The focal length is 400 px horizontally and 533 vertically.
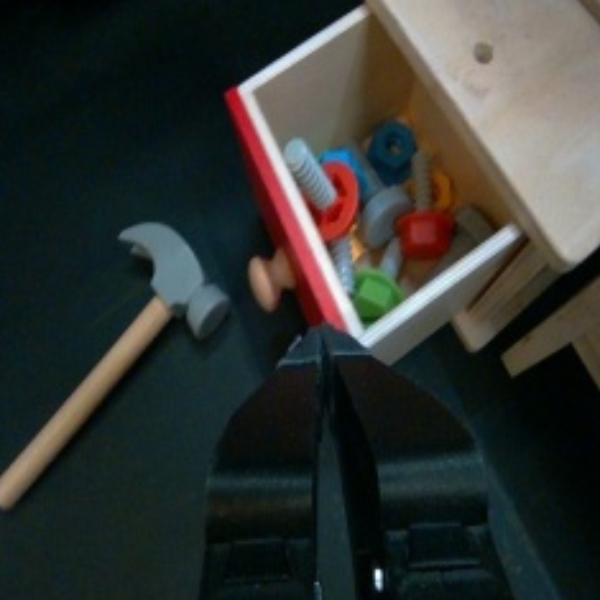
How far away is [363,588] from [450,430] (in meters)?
0.04

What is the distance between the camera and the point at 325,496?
229 millimetres

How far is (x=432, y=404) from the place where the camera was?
0.289 ft

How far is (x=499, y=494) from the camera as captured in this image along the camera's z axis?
0.748 feet

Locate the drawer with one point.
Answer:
(361, 190)

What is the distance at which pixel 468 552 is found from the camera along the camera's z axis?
0.07m

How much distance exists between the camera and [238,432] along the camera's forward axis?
8.1 centimetres

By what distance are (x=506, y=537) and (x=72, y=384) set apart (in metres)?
0.27

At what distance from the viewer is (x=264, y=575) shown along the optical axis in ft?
0.22

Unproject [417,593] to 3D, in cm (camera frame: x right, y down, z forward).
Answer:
(1.9, 3.6, 6.5)

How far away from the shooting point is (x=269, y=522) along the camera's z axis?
70 mm

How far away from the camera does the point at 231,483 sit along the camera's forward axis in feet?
0.23

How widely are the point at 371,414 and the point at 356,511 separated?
3.2 cm

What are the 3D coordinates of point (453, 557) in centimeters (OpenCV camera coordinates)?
(2.6, 3.3, 6.8)
